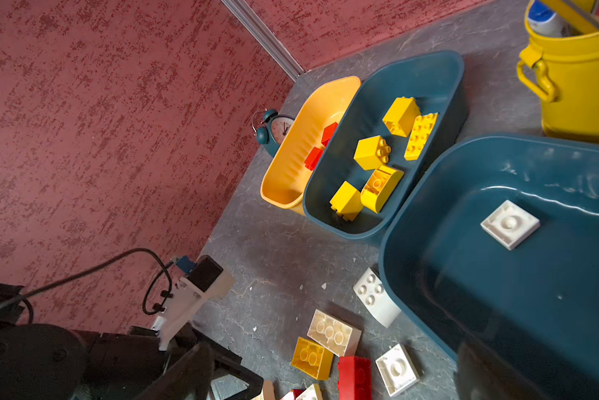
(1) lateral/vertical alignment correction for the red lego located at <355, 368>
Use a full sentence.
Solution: Centering the claw on the red lego located at <355, 368> means moving it 0.027 meters right and 0.153 meters down.
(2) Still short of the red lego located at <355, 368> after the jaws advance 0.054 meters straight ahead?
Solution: Yes
